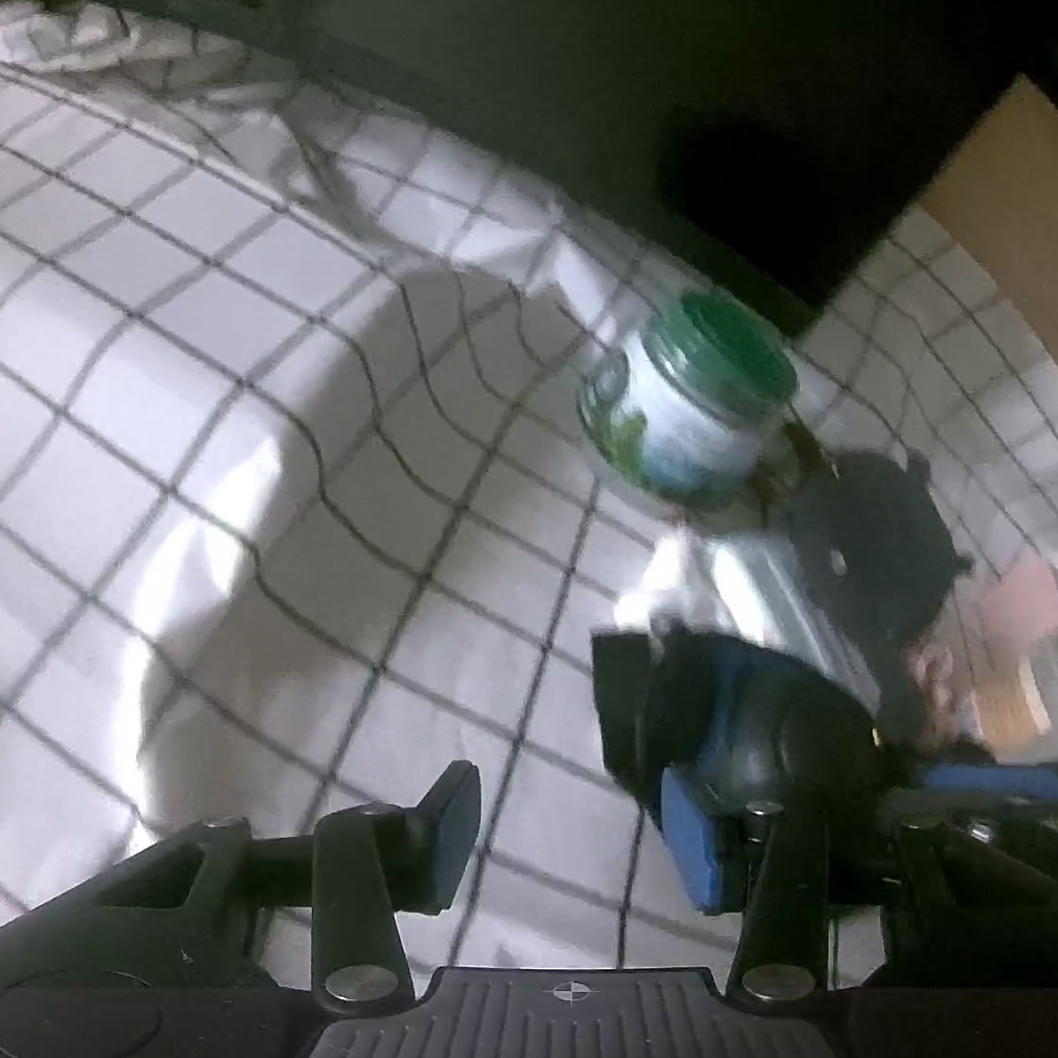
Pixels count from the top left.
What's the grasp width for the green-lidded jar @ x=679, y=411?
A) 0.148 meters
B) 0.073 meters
B) 0.073 meters
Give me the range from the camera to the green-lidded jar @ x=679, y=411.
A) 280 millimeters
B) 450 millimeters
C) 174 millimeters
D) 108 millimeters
A) 280 millimeters
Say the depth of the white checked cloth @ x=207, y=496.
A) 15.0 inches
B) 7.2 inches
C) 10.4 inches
B) 7.2 inches
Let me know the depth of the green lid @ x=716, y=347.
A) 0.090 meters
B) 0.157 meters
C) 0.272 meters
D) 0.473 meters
C) 0.272 meters
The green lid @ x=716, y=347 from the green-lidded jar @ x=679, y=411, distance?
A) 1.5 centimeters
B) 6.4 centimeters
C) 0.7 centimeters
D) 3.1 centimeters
D) 3.1 centimeters
